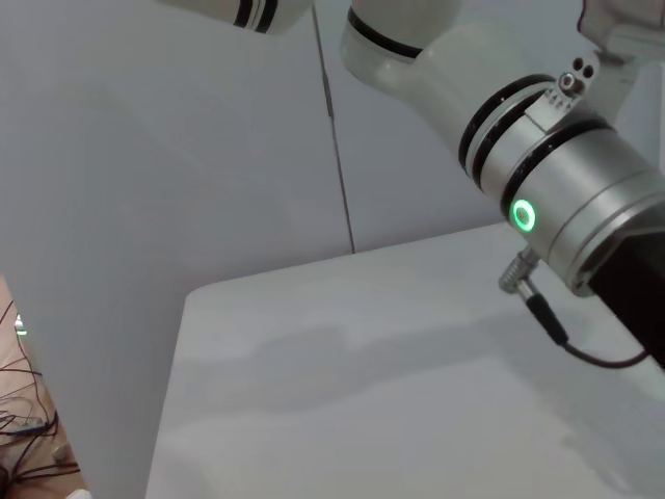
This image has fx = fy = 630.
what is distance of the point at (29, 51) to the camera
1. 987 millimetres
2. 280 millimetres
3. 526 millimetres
3.
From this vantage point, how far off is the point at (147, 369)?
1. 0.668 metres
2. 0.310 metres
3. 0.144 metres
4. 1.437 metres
1.
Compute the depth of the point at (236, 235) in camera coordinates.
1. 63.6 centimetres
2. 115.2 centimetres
1.
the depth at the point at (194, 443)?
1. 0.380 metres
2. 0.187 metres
1.
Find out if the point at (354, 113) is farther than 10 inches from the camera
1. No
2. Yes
2.
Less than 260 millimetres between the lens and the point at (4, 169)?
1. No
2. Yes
1.
